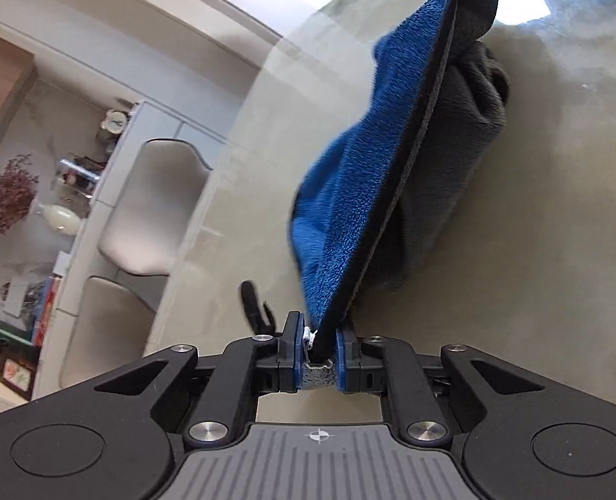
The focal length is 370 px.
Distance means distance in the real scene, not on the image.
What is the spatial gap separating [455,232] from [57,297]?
1374 millimetres

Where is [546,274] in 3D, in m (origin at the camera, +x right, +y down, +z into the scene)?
(0.089, 0.010, 0.119)

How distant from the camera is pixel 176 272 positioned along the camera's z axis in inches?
21.19

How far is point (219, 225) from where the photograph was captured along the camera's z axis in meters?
0.451

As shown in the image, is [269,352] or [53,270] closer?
[269,352]

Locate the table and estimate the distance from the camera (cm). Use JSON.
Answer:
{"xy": [589, 208], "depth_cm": 11.1}

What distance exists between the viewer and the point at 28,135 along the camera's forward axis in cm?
127.8

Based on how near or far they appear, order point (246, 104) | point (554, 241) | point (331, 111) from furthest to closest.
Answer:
point (246, 104) → point (331, 111) → point (554, 241)

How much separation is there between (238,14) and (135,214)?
845 millimetres

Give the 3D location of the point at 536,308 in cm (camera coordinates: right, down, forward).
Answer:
(8.4, 2.3, 11.8)

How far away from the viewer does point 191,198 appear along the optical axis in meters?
1.180

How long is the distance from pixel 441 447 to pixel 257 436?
0.111 feet

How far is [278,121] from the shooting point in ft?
1.402

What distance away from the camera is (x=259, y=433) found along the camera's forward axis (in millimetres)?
64

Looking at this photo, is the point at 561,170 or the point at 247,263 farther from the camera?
the point at 247,263

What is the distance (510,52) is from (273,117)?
32.8cm

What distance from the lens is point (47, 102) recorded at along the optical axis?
1311 mm

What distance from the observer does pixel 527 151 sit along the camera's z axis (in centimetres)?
14.3

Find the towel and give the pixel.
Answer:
(356, 177)
